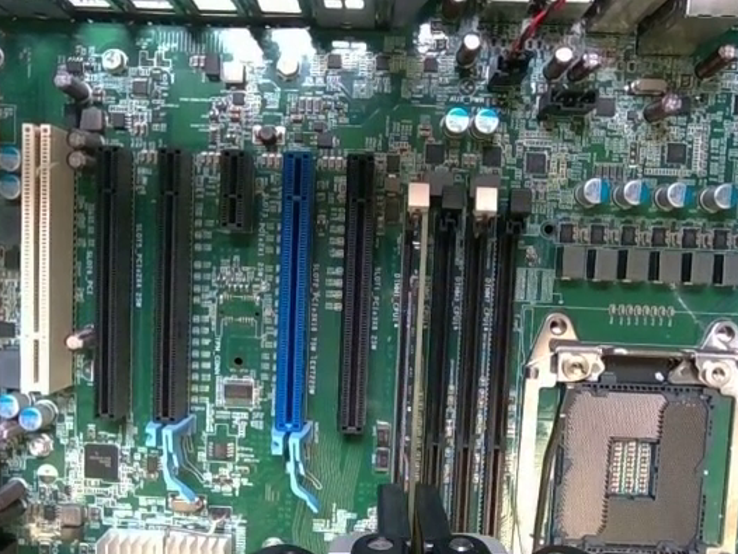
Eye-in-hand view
The spot at pixel (x=293, y=293) appears at a camera distance of 18.0 centimetres.
The spot at pixel (x=424, y=223) is at a depth of 16.7 centimetres.
In camera coordinates, the spot at pixel (x=372, y=326) has a depth of 18.6 centimetres.
The distance between the lens and the spot at pixel (x=671, y=298) is 18.4 centimetres.
From the viewpoint of this photo, the spot at pixel (x=685, y=476) is 18.5 centimetres away.
Measured from the camera, the spot at pixel (x=31, y=431) is 18.8 centimetres away.
The distance from the camera to the spot at pixel (x=118, y=121) is 18.5 centimetres.
